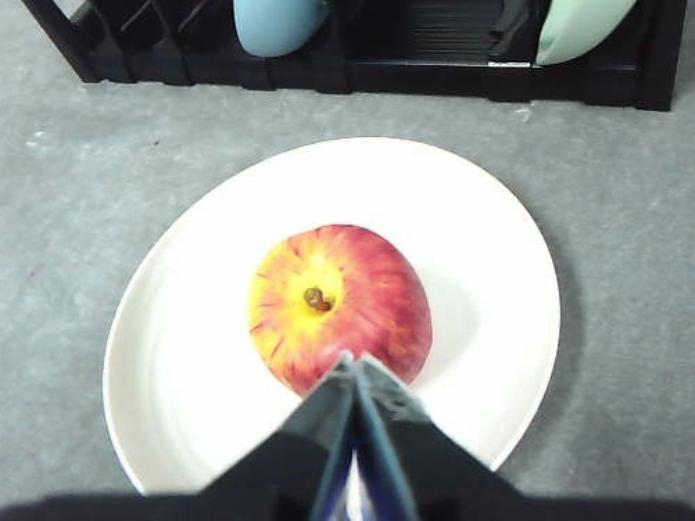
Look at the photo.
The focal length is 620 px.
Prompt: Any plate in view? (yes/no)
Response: yes

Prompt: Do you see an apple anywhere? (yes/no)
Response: yes

